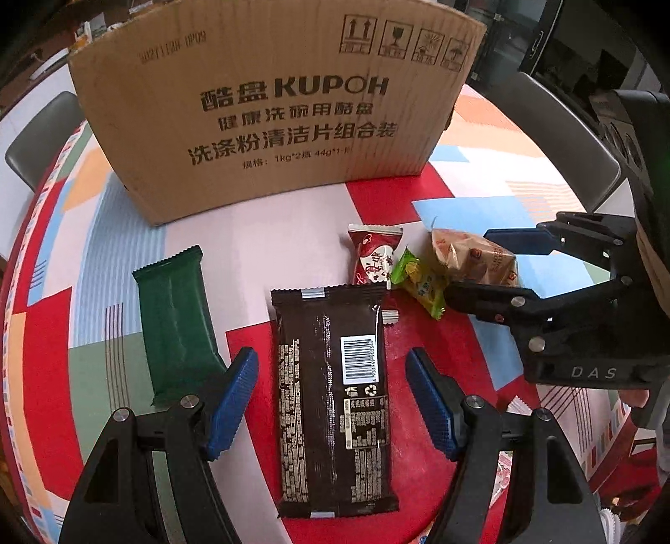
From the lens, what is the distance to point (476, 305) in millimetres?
114

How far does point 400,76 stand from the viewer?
109 millimetres

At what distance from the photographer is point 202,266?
15.5cm

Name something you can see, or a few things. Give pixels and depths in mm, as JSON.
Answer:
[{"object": "brown cardboard box", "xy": [272, 113], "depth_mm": 116}, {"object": "small green packet", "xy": [421, 283], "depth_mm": 148}, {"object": "green bar", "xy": [176, 318], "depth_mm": 130}, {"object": "dark brown snack bar", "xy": [333, 402], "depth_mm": 112}]

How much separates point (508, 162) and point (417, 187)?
186 mm

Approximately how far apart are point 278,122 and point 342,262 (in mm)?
96

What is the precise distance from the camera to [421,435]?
123 millimetres

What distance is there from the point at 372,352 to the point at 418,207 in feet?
0.424

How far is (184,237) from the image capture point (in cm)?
16.3

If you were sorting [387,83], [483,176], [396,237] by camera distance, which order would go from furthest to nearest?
[483,176], [396,237], [387,83]

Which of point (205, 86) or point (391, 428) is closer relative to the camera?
point (205, 86)

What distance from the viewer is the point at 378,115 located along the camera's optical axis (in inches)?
5.34

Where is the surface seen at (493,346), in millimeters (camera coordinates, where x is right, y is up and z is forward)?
(112, -43, 149)

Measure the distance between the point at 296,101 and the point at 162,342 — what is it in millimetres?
156

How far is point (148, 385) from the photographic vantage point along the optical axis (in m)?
0.120

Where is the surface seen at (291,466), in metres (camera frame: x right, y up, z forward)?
(-0.020, -0.087, 0.100)

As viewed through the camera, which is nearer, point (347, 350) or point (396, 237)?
point (347, 350)

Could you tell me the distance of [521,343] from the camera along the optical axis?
8.1 centimetres
